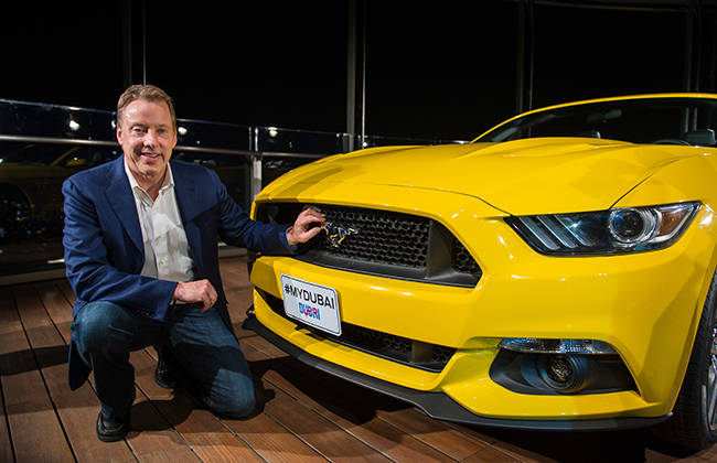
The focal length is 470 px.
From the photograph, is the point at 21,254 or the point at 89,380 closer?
the point at 89,380

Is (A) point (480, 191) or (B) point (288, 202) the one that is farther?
(B) point (288, 202)

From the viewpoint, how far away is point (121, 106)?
1489mm

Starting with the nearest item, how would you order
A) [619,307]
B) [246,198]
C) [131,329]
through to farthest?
[619,307] → [131,329] → [246,198]

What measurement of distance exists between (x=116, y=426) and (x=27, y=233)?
3523mm

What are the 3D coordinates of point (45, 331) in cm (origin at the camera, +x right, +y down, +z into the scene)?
(-158, 50, 239)

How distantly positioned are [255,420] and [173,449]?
262 mm

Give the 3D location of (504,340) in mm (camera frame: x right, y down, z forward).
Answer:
(342, 255, 1111)

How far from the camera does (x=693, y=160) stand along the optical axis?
1.28 metres

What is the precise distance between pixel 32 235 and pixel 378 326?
13.7 feet

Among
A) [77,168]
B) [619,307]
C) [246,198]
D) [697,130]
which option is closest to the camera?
[619,307]

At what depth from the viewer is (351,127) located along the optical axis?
6410 millimetres

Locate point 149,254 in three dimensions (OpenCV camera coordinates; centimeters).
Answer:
(-67, 7, 153)

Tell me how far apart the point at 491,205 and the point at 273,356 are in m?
1.35

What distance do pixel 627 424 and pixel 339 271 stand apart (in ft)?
2.61

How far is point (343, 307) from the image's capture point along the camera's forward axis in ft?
4.26

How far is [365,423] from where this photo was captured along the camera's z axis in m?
1.53

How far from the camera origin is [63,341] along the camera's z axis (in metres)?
2.27

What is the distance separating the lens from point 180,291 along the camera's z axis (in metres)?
1.40

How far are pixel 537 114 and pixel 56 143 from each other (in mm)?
3208

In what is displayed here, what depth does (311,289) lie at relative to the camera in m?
1.39

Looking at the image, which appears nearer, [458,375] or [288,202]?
[458,375]

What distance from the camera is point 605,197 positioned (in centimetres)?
111
